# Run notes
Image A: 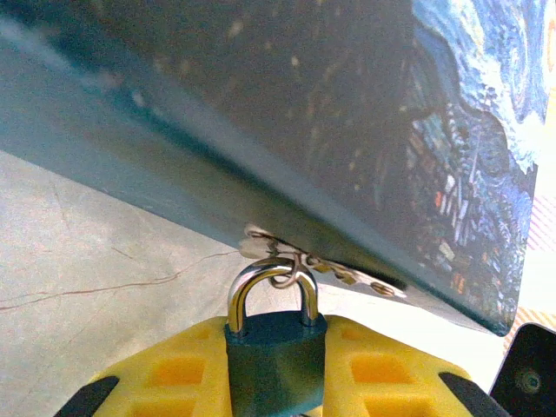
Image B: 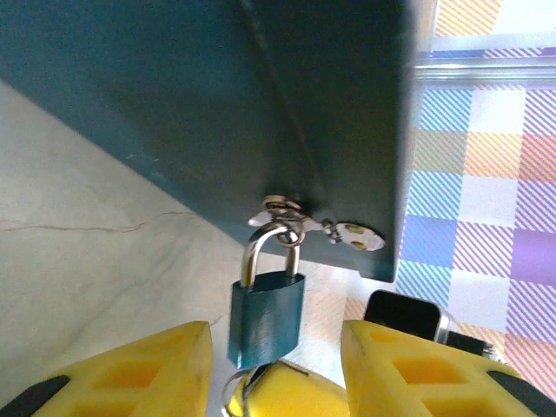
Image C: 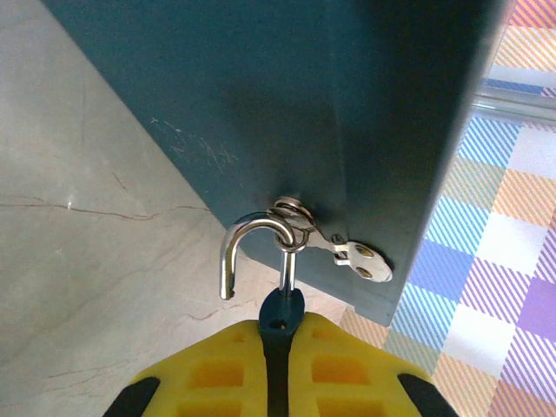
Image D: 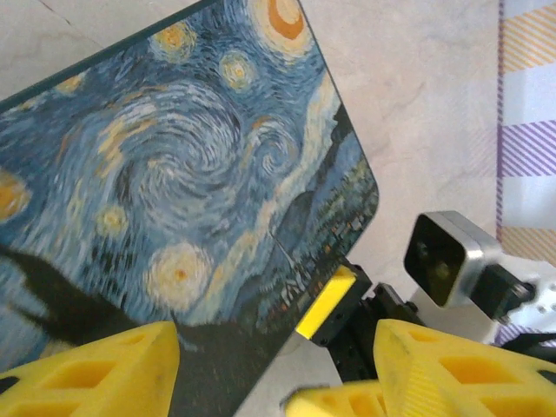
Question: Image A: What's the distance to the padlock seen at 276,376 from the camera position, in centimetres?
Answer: About 7.9 cm.

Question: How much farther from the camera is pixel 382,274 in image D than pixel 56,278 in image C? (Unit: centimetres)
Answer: 24.9 cm.

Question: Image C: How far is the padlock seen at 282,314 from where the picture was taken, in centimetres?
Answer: About 8.6 cm.

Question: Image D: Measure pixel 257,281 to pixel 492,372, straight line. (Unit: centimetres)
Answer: About 8.6 cm.

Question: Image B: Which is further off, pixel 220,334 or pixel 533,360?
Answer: Pixel 533,360.

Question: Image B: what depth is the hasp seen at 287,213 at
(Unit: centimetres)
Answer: About 9.9 cm.

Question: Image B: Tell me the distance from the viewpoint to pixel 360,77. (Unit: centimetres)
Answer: About 4.4 cm.

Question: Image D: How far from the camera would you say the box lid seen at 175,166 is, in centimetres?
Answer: About 11.2 cm.

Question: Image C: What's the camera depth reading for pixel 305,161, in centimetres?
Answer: About 6.3 cm.

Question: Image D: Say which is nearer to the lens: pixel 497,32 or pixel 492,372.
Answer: Pixel 492,372.

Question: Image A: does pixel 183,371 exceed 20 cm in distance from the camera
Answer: No.

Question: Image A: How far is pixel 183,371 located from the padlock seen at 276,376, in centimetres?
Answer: About 2.2 cm.

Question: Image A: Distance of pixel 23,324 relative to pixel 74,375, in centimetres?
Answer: About 1.9 cm.

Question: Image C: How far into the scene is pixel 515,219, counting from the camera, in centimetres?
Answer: About 59.8 cm.

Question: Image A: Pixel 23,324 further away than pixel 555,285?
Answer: No.

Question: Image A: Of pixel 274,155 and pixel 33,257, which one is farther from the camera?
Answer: Pixel 33,257.

